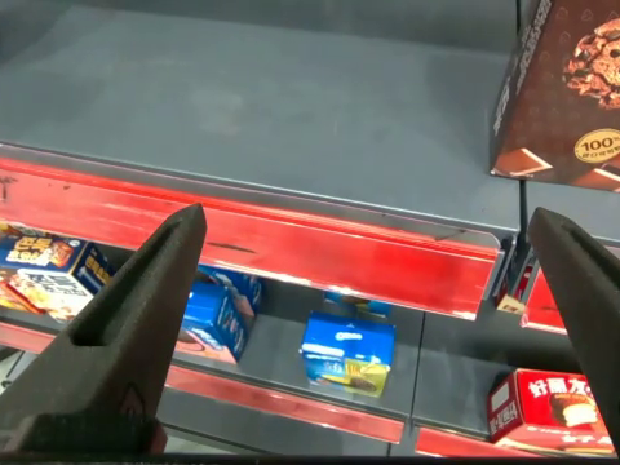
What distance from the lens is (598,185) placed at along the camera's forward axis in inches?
7.31

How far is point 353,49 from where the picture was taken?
26.1 cm

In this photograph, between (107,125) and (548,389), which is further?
(548,389)

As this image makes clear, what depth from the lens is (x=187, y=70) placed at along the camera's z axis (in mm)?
266

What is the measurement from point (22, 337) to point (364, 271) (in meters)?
0.634

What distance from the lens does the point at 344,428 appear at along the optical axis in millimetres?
552

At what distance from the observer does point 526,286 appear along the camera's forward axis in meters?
0.188

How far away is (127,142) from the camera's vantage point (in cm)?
23.5

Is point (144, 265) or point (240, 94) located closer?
point (144, 265)

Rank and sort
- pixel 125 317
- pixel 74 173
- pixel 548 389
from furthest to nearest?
1. pixel 548 389
2. pixel 74 173
3. pixel 125 317

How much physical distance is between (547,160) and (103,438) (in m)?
0.191

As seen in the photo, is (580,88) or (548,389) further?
(548,389)

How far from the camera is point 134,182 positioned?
0.223 meters

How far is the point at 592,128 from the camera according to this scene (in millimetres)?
163

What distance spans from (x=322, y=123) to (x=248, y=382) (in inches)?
16.29

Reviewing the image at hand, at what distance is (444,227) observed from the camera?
0.614 feet

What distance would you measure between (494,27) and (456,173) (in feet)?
0.417

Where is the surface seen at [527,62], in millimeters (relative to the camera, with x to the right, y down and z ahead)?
(83, -65, 156)

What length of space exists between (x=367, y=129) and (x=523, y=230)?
0.094 m

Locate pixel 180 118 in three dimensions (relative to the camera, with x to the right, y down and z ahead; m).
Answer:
(-0.072, -0.064, 0.242)

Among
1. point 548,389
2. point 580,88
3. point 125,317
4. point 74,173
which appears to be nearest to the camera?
point 125,317

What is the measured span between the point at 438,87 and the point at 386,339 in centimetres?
28.1

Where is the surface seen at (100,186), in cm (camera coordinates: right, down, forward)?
(-10.7, -2.3, 22.3)
